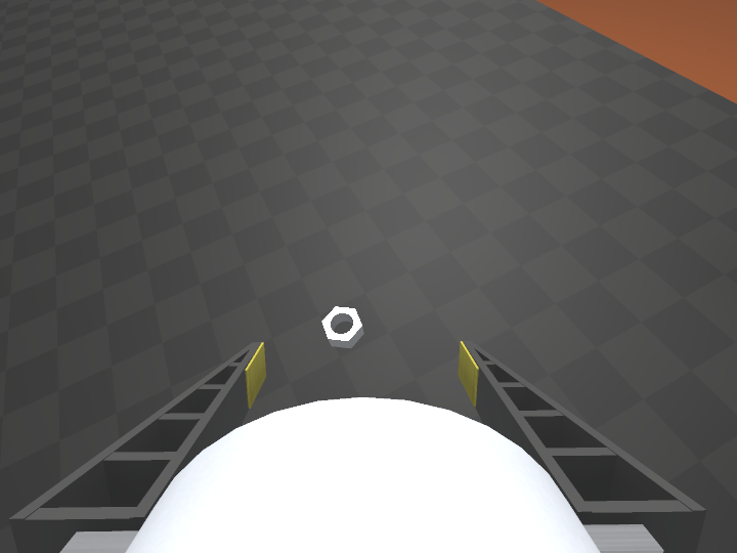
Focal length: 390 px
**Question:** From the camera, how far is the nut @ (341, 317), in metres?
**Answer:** 0.216

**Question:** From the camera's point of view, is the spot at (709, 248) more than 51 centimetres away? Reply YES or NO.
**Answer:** NO

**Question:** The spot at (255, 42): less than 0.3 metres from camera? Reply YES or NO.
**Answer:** NO

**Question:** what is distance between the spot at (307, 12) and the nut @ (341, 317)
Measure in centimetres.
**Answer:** 39.5

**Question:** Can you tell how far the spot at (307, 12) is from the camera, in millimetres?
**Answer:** 440

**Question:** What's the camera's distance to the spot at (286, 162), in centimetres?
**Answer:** 30.2

